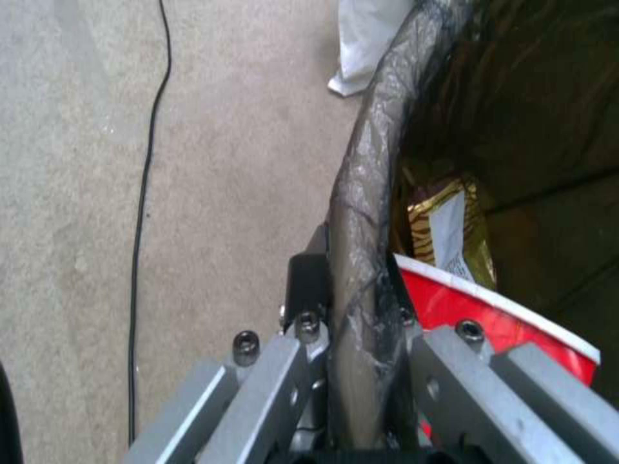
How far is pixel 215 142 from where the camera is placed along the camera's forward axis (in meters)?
0.514

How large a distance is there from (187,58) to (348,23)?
304 millimetres

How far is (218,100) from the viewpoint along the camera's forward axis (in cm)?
55.3

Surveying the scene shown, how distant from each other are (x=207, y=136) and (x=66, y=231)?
22.1 centimetres

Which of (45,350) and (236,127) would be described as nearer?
(45,350)

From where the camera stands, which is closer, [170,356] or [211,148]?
[170,356]

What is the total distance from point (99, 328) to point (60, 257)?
0.100 m

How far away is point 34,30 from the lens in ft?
1.883

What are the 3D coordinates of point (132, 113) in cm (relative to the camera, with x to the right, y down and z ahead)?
(-29.2, -15.0, 52.1)

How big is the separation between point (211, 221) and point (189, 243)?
0.039 m

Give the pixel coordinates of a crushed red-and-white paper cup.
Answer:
(480, 309)

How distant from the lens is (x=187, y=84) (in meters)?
0.562

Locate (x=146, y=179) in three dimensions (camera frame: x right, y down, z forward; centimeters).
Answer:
(-24.1, -6.0, 47.0)

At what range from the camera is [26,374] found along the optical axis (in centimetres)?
34.7

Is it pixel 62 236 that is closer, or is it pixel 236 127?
pixel 62 236

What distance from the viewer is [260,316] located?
1.326 feet

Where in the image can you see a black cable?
(142, 196)

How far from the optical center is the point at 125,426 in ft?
1.106

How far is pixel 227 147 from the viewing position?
513mm
